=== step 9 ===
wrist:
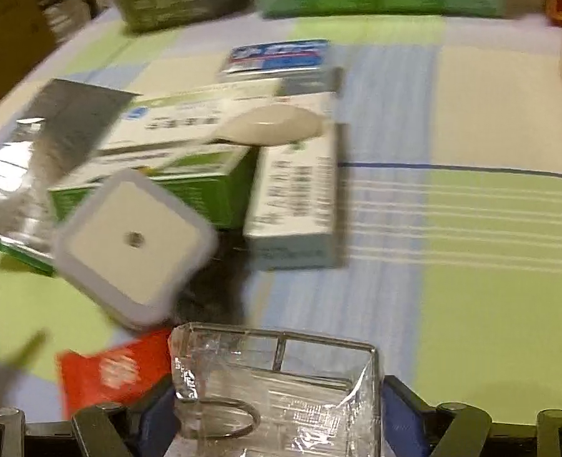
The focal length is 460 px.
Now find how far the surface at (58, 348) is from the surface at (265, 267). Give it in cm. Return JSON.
{"value_cm": 11.7}

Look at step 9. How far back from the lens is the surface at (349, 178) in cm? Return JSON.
{"value_cm": 27.1}

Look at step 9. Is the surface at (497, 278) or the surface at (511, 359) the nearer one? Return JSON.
{"value": "surface at (511, 359)"}

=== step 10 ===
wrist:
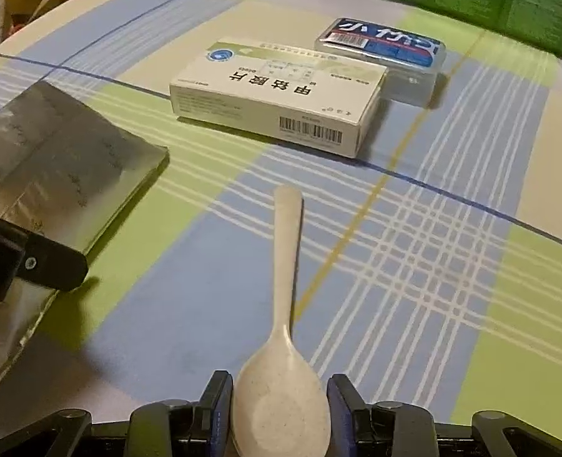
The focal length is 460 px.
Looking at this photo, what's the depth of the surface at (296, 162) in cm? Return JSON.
{"value_cm": 25.7}

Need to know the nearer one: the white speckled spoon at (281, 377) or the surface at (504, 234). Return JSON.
{"value": "white speckled spoon at (281, 377)"}

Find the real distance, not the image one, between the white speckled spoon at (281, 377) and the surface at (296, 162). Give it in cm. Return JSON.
{"value_cm": 14.0}

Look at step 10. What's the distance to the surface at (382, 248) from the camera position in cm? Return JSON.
{"value_cm": 21.7}

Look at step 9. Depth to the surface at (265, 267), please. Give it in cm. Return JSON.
{"value_cm": 23.0}

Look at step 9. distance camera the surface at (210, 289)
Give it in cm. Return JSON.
{"value_cm": 21.8}

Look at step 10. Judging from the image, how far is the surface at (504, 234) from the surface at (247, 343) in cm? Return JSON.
{"value_cm": 14.1}

